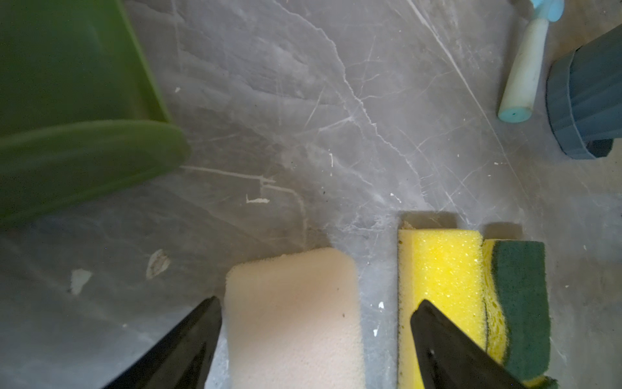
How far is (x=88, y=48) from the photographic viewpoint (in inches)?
3.99

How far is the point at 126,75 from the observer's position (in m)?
0.106

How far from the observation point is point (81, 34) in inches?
3.95

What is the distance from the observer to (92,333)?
99 mm

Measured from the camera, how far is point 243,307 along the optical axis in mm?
102

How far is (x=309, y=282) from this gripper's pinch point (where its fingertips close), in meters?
0.020

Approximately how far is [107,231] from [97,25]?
9.1cm

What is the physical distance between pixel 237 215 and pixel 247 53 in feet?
0.299

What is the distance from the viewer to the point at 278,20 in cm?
14.0

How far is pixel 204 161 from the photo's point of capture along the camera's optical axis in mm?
120

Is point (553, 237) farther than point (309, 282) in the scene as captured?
Yes

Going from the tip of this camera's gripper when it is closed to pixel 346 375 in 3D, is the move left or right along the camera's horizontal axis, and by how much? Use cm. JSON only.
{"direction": "right", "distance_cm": 1.8}

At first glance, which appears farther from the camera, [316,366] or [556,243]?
[556,243]

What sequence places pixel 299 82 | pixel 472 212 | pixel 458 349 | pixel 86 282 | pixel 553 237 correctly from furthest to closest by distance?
1. pixel 553 237
2. pixel 472 212
3. pixel 299 82
4. pixel 86 282
5. pixel 458 349

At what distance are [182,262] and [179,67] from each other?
0.098 metres

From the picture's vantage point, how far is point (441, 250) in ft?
0.521

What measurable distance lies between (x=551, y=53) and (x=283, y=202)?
0.399 meters

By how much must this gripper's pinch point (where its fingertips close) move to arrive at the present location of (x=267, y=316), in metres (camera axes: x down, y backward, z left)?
(0.008, -0.011, 0.022)

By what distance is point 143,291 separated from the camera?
107 millimetres

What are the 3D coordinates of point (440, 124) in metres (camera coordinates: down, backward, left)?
(-0.054, -0.194, -0.114)

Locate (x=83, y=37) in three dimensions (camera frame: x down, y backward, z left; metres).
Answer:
(-0.065, -0.101, 0.107)

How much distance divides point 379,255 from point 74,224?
0.174m

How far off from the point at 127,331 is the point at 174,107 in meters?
0.106

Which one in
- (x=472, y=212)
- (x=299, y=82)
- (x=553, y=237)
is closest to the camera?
(x=299, y=82)

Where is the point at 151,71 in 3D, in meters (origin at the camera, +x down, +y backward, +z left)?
(-0.056, -0.110, 0.082)

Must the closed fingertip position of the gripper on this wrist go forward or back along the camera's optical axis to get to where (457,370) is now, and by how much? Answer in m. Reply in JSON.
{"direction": "back", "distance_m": 0.028}
